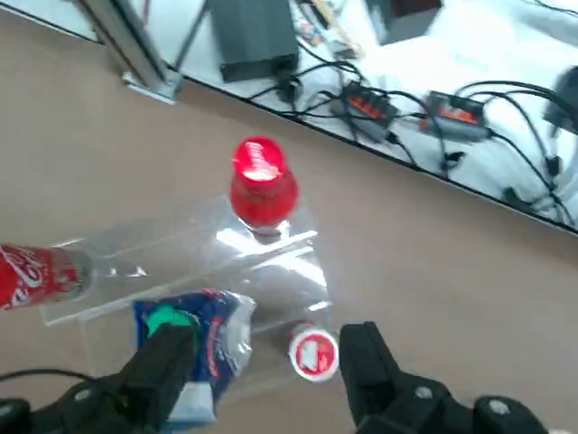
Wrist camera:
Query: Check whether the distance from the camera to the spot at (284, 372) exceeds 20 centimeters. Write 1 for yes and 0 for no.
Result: 1
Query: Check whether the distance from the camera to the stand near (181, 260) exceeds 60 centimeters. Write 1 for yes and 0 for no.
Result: 0
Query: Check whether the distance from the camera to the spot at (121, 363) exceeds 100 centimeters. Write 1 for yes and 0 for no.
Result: 0
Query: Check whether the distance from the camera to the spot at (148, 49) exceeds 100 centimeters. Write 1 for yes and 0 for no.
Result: 0
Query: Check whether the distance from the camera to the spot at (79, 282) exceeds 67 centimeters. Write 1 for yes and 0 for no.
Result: 0
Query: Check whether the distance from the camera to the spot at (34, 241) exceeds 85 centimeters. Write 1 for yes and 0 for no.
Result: 0
